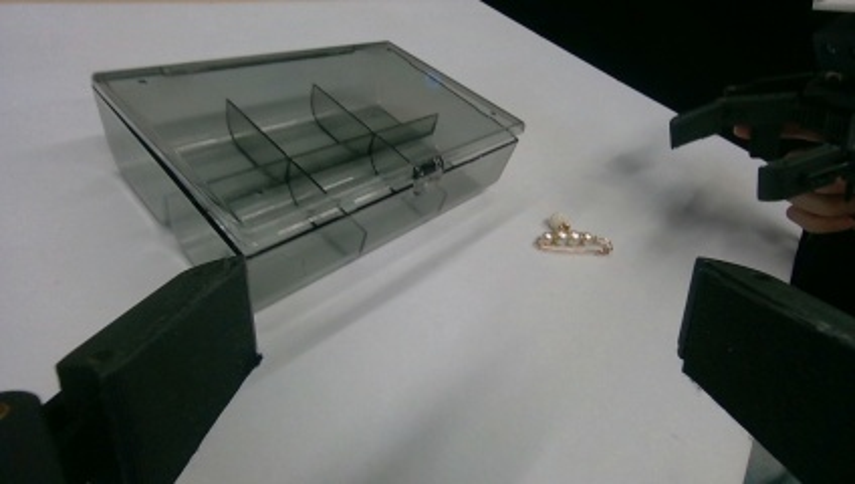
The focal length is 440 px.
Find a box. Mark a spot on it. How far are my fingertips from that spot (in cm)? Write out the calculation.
Where the fingertips would meet: at (464, 271), depth ~ 11.4 cm
Box: at (230, 148), depth ~ 25.4 cm
Forward = object depth - fingertip depth = 25.4 - 11.4 = 14.0 cm
Right of the fingertips ~ -12.4 cm
Down from the fingertips ~ -6.2 cm
Distance = sqrt(forward**2 + right**2 + down**2) = sqrt(14.0**2 + (-12.4)**2 + (-6.2)**2) = 19.7 cm
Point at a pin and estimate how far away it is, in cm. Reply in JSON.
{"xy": [567, 240], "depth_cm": 27.9}
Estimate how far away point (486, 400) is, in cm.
19.1
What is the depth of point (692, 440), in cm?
20.7
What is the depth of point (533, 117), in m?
0.403
